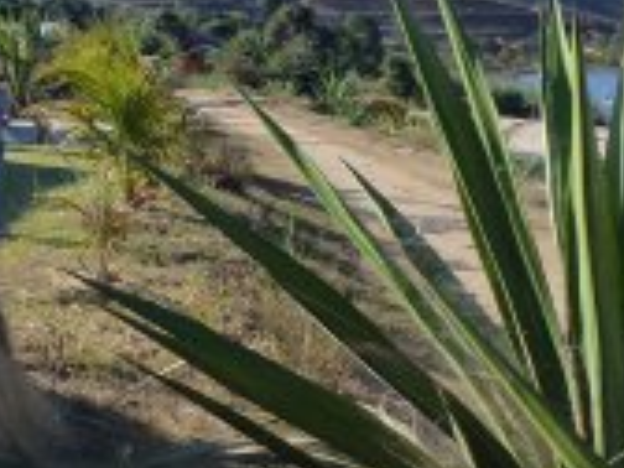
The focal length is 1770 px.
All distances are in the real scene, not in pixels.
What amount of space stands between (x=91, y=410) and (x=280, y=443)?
2.67 m

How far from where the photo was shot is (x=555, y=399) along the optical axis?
330 cm

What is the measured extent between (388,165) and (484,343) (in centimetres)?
2040

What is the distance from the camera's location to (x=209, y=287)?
921 centimetres

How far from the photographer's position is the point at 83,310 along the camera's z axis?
7.94m

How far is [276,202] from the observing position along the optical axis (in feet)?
50.1

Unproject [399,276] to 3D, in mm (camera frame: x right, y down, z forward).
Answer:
(180, 83, 3511)

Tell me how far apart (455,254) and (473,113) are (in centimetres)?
991

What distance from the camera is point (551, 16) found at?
329 centimetres

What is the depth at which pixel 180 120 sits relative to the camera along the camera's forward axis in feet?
44.9

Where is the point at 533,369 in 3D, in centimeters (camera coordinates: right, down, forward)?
(42, 25, 329)

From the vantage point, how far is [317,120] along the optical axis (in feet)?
119

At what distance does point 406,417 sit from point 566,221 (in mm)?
2071

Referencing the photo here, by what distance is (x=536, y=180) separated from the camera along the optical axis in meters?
16.6

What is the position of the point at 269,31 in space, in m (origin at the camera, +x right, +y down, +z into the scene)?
(-1.30, -7.02, 62.05)

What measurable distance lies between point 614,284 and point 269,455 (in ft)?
3.05

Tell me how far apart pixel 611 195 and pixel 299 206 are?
13.1 m

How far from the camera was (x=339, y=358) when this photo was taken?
7250mm
